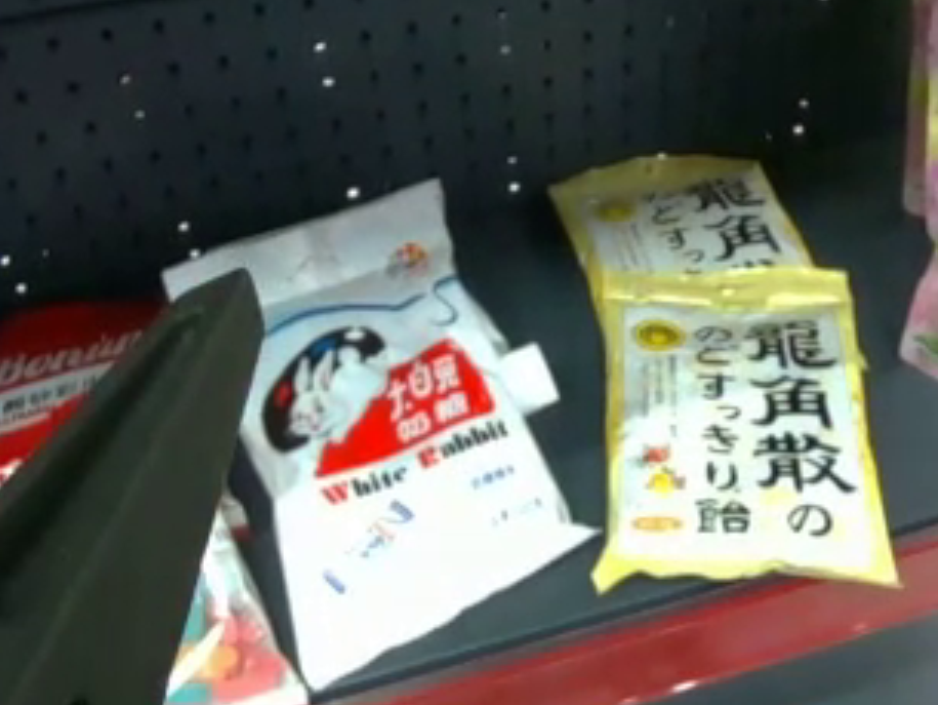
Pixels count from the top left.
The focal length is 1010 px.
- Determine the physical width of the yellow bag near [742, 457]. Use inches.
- Close to 4.8 in.
